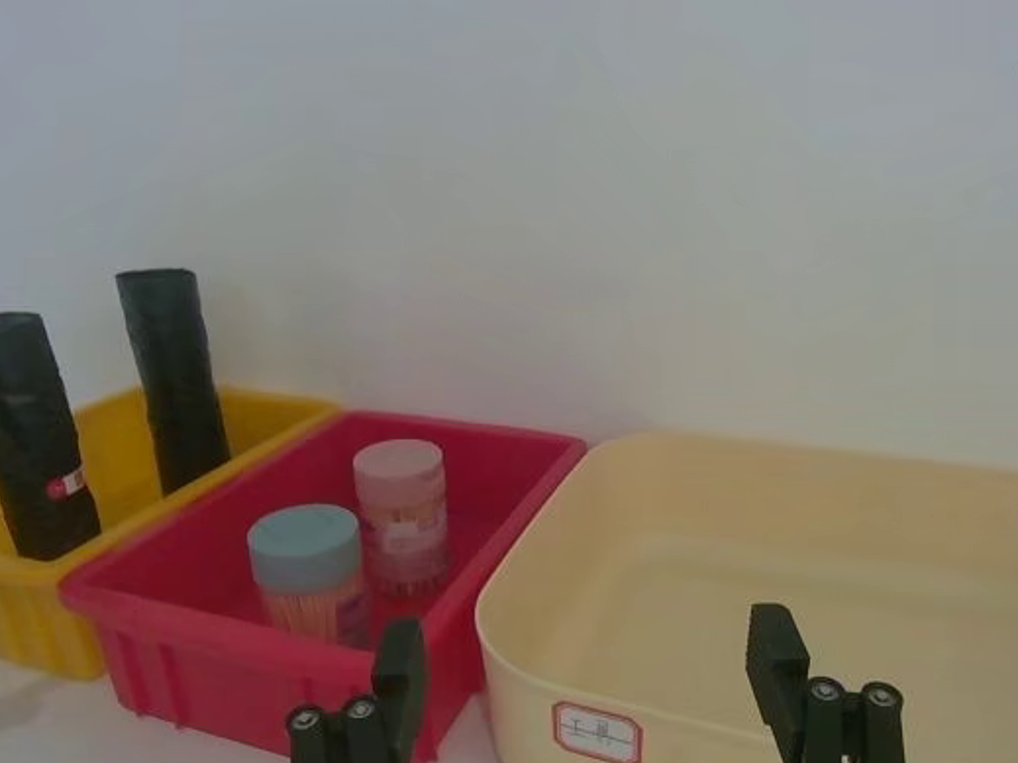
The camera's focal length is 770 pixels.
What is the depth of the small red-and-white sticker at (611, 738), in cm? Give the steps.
Actual size ≈ 3.1 cm
Edges: (553, 724), (643, 746)
Size in pixels = sqrt((643 - 553)^2 + (746 - 724)^2) = 93 px
Distance = focal length * actual size / size in pixels = 770 * 3.1 / 93 = 25.7 cm
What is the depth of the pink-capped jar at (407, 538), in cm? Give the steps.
Actual size ≈ 8.7 cm
Edges: (395, 439), (414, 593)
Size in pixels = sqrt((414 - 395)^2 + (593 - 439)^2) = 155 px
Distance = focal length * actual size / size in pixels = 770 * 8.7 / 155 = 43.2 cm
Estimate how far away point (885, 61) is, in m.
0.36
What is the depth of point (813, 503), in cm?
44.7
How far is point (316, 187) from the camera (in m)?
0.49
